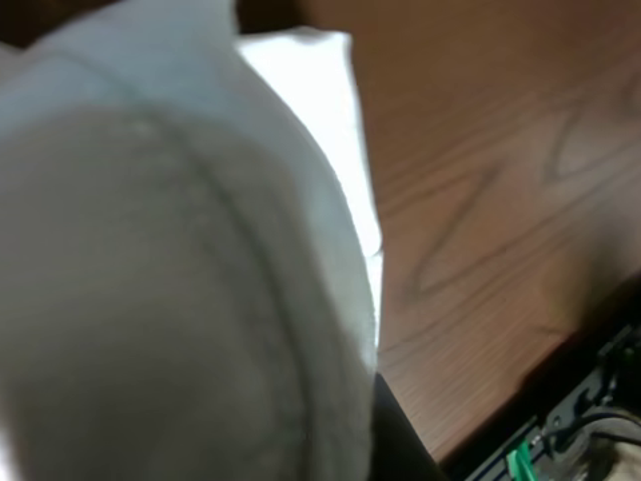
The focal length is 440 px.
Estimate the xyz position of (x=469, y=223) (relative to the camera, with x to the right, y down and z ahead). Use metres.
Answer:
(0.099, -0.011, 0.284)

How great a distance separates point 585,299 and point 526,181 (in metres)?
0.149

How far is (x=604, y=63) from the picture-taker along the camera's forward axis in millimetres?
305

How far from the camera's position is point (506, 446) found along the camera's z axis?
0.337m

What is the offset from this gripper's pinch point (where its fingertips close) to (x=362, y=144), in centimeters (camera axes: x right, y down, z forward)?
(2.0, -8.5, 13.7)

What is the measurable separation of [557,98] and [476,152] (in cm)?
8.1

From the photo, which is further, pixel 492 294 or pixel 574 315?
pixel 574 315

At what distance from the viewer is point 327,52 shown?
20.6 centimetres

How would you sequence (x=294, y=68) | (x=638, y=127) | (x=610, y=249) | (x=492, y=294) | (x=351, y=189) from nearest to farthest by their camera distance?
1. (x=294, y=68)
2. (x=351, y=189)
3. (x=492, y=294)
4. (x=638, y=127)
5. (x=610, y=249)

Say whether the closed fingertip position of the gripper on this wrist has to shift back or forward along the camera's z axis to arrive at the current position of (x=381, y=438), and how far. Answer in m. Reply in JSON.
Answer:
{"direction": "back", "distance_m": 0.031}

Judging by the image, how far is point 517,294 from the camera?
1.067ft

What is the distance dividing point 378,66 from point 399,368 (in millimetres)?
189

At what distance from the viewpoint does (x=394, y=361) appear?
0.285 meters

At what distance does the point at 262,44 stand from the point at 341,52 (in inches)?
1.56

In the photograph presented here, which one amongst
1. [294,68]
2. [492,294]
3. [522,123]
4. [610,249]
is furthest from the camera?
[610,249]

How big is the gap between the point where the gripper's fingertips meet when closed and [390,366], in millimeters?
200

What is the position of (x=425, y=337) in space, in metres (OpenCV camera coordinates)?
(0.071, 0.066, 0.292)

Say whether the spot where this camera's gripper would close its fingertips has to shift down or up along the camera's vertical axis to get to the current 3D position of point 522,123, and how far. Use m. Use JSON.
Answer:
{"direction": "up", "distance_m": 0.112}

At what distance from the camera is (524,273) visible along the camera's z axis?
0.322 meters

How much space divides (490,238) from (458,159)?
66 mm

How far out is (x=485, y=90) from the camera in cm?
26.1

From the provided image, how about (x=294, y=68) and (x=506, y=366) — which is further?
(x=506, y=366)

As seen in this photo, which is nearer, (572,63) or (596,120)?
(572,63)

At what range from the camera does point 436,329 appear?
0.966 feet

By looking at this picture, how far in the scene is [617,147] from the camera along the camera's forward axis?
336 mm

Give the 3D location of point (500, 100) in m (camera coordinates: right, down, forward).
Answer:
(0.114, -0.088, 0.269)

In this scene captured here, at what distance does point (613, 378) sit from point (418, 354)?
8.29 inches
